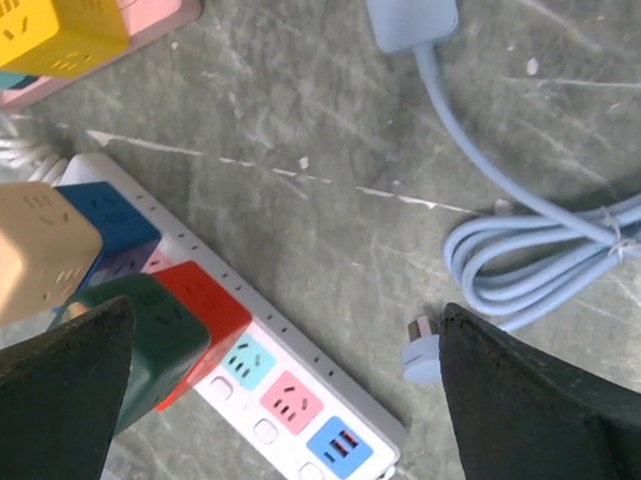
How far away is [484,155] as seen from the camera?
28.2cm

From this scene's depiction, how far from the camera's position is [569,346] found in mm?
301

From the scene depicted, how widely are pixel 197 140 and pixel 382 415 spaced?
22.4cm

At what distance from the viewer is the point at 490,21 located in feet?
0.930

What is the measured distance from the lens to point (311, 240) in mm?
341

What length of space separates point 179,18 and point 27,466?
303 millimetres

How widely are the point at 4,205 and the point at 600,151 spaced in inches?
12.18

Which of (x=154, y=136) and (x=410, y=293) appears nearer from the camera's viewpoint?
(x=410, y=293)

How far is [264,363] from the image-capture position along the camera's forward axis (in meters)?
0.336

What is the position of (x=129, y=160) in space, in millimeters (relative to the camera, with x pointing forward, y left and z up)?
(377, 141, 59)

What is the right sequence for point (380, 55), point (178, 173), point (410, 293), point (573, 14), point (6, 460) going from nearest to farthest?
point (6, 460)
point (573, 14)
point (380, 55)
point (410, 293)
point (178, 173)

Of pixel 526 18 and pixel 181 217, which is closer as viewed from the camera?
pixel 526 18

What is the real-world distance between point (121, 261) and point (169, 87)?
128 millimetres

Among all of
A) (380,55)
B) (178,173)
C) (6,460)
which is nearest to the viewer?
(6,460)

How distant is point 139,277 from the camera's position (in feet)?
0.870

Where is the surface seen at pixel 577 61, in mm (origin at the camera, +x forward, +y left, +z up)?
(274, -136, 94)

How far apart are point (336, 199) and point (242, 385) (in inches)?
5.52

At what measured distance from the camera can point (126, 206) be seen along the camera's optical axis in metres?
0.337

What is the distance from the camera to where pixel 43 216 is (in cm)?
26.1

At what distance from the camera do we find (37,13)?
0.910ft

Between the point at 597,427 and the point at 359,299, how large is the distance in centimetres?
27.1

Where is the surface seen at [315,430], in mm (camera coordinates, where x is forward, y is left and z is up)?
(332, 4, -125)

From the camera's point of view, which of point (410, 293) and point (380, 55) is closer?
point (380, 55)
